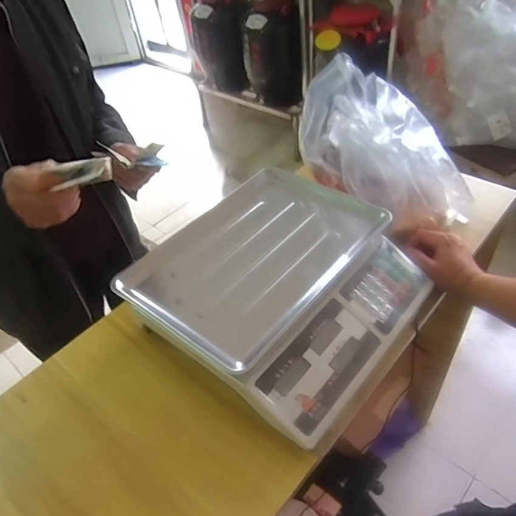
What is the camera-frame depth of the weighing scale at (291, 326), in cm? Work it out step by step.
Opposite edges: (127, 267), (330, 429)
True size across the line of sight ≈ 36.5 cm
Size in the image = √((330 − 127)² + (429 − 267)²) = 260 px
Focal length ≈ 430 px
Depth = focal length × true size / size in the image = 430 × 36.5 / 260 = 60.4 cm
